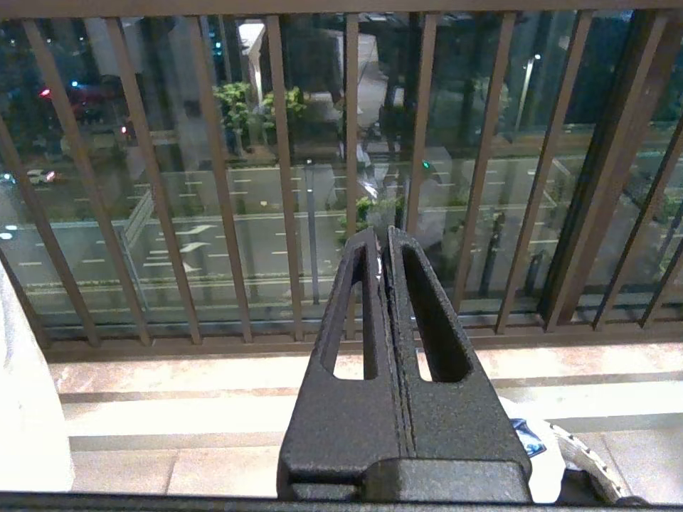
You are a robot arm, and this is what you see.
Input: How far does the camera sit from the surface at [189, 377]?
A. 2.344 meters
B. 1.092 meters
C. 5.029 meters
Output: B
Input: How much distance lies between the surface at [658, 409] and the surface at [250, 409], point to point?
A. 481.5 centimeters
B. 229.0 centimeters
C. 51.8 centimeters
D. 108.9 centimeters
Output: D
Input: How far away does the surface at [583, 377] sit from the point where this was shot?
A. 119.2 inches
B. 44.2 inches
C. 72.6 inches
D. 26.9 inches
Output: B
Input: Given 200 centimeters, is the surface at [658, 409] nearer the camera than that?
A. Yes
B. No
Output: A
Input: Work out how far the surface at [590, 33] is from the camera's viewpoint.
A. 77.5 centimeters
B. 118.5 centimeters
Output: A
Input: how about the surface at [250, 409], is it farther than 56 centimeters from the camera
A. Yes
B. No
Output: A
